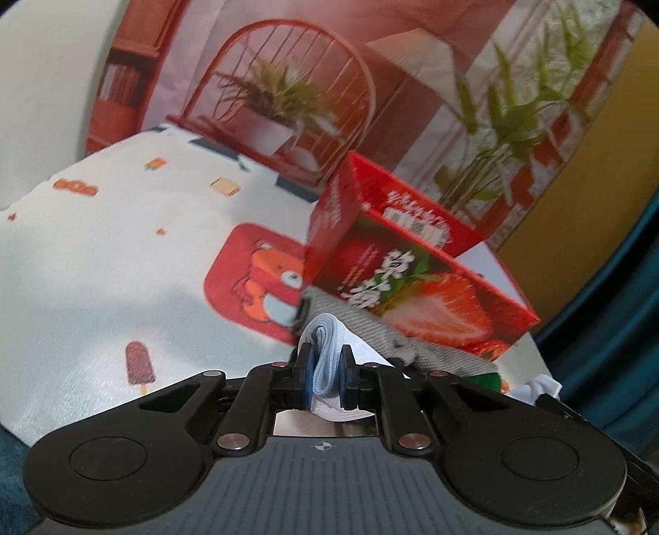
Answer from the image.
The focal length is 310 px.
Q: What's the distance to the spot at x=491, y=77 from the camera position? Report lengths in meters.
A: Estimated at 0.530 meters.
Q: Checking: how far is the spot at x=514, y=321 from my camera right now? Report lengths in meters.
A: The spot at x=514, y=321 sits about 0.343 meters away.
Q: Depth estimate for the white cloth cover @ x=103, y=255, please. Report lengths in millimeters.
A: I'd say 232 millimeters.
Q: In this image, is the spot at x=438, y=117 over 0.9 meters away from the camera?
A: No
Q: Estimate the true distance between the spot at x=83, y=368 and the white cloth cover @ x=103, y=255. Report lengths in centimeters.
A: Estimated: 11.9 centimeters.
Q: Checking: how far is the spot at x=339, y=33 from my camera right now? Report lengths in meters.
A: I'd say 0.509 meters.
